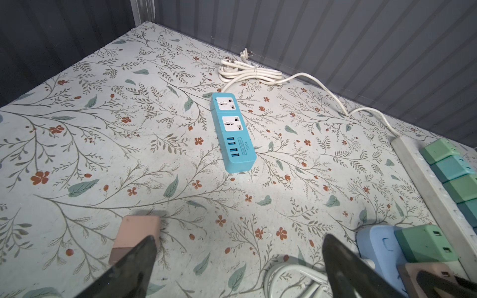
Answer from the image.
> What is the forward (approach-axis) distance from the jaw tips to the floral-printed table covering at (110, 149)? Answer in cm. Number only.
17.0
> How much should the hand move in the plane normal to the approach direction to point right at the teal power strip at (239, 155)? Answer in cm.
0.4 right; 4.4 down
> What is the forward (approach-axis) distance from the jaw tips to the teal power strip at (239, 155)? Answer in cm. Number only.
17.7
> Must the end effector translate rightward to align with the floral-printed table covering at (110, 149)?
No.
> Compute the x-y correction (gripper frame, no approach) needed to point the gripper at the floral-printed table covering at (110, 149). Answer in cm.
19.5 left; 2.8 down
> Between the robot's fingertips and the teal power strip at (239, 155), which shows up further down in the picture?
The robot's fingertips.
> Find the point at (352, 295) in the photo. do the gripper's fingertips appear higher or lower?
Higher.
